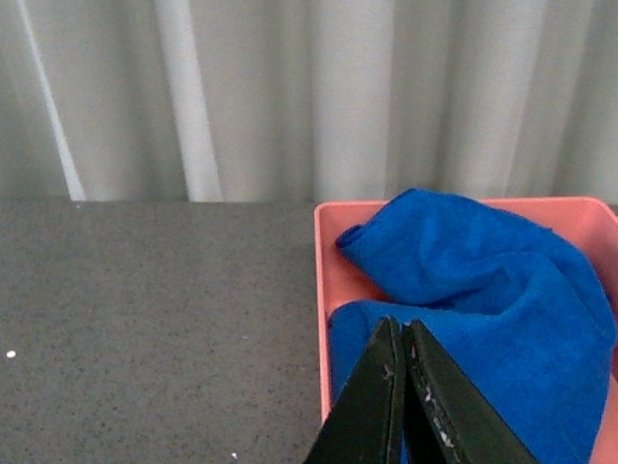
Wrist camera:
Taking depth into account, what's the distance between the point at (536, 424) and the towel seen at (508, 301)? Use inches.
3.6 inches.
Along the viewing direction, how far away is the point at (159, 31)? Use inches.
21.9 inches.
In the actual world, the point at (217, 156) is how far from the point at (27, 418)? Use inches.
12.2 inches.
Checking: how far is the point at (199, 397) from my camera right now? Use inches.
16.6 inches.
Say the depth of the towel seen at (508, 301). Use inches.
15.4 inches.
